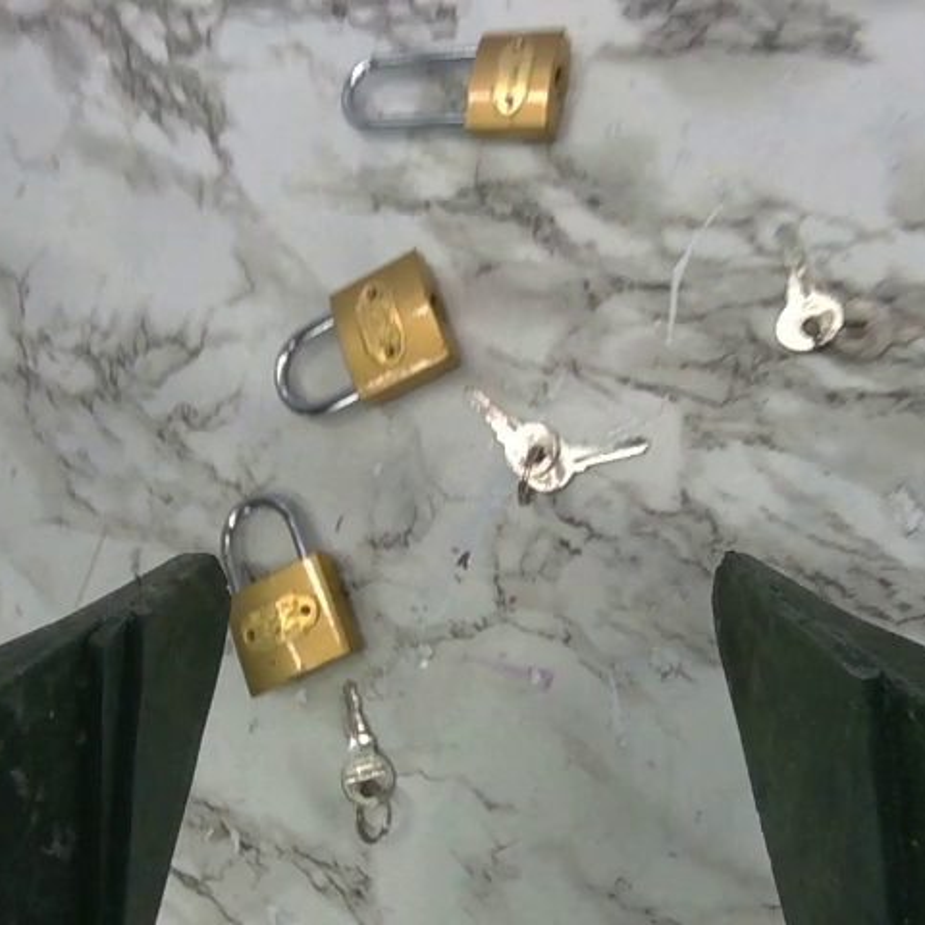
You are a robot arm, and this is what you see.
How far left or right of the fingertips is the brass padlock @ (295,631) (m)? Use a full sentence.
To line the gripper up with the brass padlock @ (295,631), it needs to move 0.052 meters left.
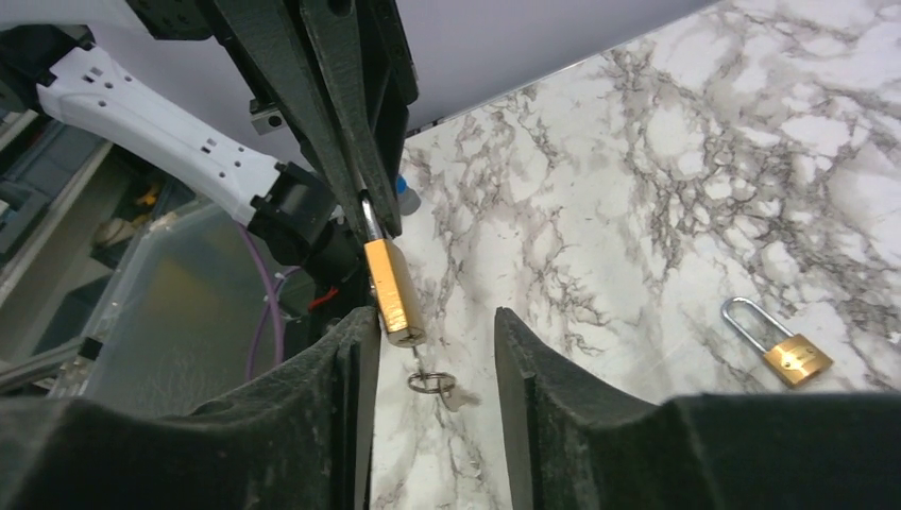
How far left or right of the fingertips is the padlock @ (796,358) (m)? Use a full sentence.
To line the gripper up with the padlock @ (796,358), it needs to move 0.234 meters right.
